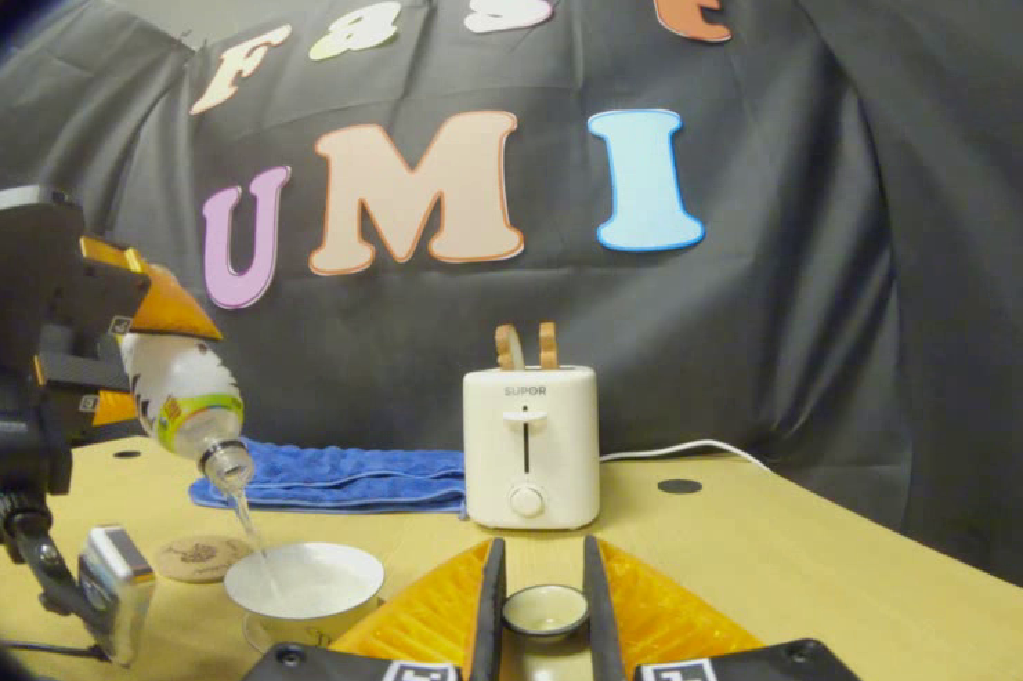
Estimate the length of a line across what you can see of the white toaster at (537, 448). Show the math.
Physical size: about 13.1 cm
Endpoints: (465, 450), (596, 447)
Apparent size = sqrt((596 - 465)^2 + (450 - 447)^2) = 131 px
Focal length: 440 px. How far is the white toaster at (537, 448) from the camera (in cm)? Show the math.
Distance from the camera = focal length * physical size / apparent size = 440 * 13.1 / 131 = 44.0 cm
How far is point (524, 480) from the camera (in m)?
0.42
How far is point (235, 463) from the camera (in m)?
0.22
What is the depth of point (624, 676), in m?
0.07
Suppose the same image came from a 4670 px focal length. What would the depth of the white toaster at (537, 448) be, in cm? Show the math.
Distance from the camera = focal length * physical size / apparent size = 4670 * 13.1 / 131 = 467.0 cm
